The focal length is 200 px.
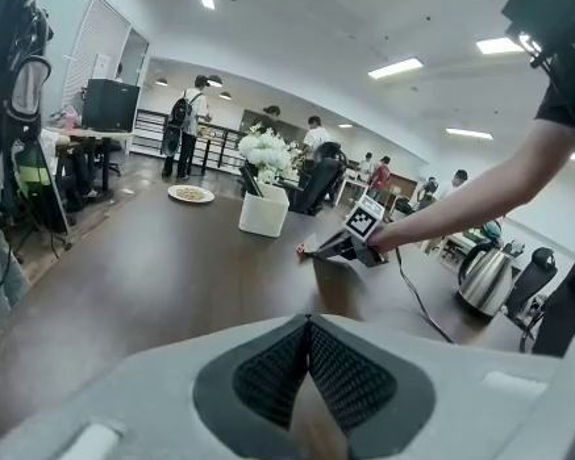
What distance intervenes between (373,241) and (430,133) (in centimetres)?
652.5

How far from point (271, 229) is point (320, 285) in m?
0.210

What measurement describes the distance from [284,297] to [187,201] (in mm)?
445

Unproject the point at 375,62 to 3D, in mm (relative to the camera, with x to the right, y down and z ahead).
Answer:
(1769, -3518, 3092)

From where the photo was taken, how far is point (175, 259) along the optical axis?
361 millimetres

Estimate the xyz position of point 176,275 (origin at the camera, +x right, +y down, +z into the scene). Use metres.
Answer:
(-0.194, 0.080, 0.328)

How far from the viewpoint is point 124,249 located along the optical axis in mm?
332

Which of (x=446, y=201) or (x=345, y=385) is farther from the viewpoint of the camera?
(x=446, y=201)

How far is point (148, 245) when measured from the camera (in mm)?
367

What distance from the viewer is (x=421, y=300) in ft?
1.490

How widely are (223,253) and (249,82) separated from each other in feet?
14.734

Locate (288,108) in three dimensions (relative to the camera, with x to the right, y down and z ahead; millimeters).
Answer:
(-16, -2945, 4326)

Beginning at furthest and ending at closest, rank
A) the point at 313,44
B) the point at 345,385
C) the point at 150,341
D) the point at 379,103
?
the point at 379,103 > the point at 313,44 > the point at 150,341 > the point at 345,385

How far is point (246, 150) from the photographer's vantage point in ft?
1.648

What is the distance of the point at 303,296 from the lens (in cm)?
37.6

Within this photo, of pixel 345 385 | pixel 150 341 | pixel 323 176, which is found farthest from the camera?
pixel 323 176

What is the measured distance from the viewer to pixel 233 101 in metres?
4.264

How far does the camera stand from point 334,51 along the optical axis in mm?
3261

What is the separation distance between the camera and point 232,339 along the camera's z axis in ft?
0.277

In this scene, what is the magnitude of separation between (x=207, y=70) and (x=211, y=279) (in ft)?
15.383

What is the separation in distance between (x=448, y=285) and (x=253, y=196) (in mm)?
732

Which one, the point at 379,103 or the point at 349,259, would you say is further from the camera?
the point at 379,103

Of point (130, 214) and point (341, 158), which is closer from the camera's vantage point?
point (130, 214)
